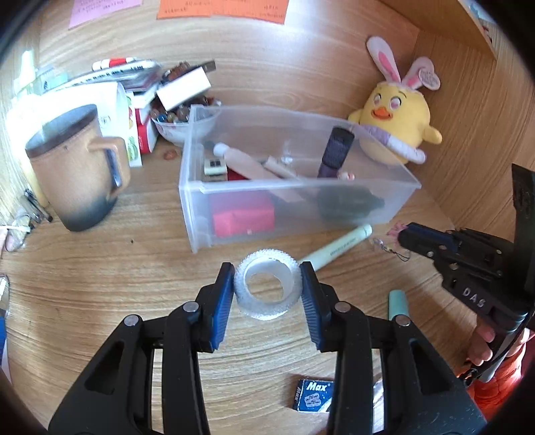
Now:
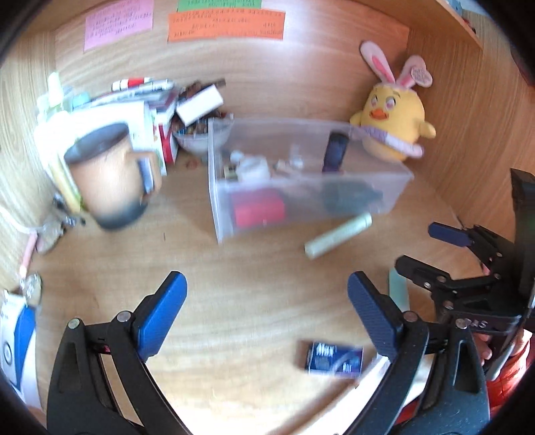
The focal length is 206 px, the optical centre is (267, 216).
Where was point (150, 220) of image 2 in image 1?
[118, 220]
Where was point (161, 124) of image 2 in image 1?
[137, 109]
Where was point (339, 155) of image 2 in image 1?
[341, 154]
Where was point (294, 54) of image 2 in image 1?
[295, 41]
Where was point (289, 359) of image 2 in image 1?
[274, 396]
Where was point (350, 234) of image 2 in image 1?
[348, 247]
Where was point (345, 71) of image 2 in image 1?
[349, 65]
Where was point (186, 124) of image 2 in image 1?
[167, 109]
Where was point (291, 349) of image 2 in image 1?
[277, 385]
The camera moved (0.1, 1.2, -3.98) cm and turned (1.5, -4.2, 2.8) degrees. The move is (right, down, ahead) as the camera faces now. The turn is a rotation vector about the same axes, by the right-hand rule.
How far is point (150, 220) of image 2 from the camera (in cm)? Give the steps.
In image 1: (118, 220)
Lens distortion: too large to triangulate
Estimated depth ~ 23.2 cm
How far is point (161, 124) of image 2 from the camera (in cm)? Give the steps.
In image 1: (137, 109)
Lens distortion: too large to triangulate
Estimated depth ~ 25.2 cm
